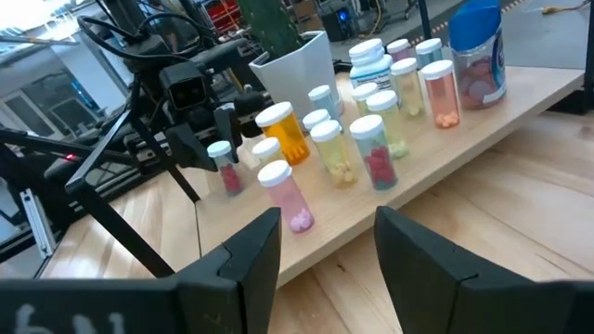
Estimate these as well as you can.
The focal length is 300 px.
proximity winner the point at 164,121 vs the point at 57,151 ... the point at 164,121
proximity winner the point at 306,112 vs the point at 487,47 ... the point at 487,47
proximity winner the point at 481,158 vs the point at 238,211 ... the point at 481,158
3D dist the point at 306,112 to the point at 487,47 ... 30.2 centimetres
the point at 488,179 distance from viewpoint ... 26.9 centimetres
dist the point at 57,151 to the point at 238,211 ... 57.9 centimetres
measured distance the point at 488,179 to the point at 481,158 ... 3.3 centimetres
